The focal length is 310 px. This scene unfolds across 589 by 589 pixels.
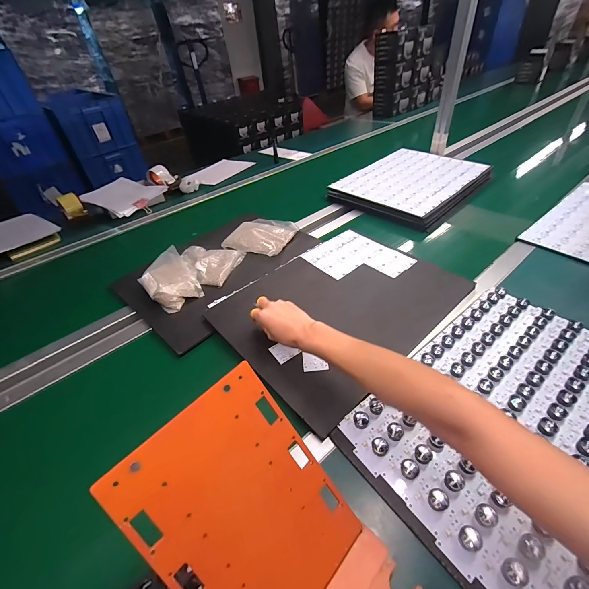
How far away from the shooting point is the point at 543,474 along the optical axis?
10.29 inches

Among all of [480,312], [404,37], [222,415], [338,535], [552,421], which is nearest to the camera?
[222,415]

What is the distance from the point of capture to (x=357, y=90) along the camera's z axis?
210.9 centimetres

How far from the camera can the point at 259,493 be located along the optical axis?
0.300 metres

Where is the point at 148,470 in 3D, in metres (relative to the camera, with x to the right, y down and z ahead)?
(-0.123, 0.149, 0.259)

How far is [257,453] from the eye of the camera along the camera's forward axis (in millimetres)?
307

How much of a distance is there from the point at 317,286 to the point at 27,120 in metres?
2.042

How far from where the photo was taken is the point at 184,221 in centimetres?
121.6

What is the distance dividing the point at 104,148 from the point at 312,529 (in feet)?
7.692

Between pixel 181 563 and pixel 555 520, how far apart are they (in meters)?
0.308

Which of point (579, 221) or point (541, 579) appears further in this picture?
point (579, 221)

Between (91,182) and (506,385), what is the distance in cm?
239.0

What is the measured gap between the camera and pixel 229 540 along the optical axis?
0.918 ft

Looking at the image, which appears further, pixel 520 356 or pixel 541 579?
pixel 520 356

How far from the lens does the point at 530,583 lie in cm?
32.8

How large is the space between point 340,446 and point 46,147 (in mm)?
2287

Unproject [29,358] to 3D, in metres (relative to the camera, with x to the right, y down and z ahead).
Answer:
(-0.547, 0.133, 0.633)

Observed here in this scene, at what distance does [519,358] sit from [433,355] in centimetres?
13.9

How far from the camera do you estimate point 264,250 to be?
82.5cm

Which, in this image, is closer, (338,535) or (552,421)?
(338,535)

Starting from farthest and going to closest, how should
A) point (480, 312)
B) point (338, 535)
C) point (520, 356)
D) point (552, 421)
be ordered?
point (480, 312)
point (520, 356)
point (552, 421)
point (338, 535)

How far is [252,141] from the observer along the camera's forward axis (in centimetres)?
240.2

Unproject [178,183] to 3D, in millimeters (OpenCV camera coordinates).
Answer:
(-456, -439, 1209)
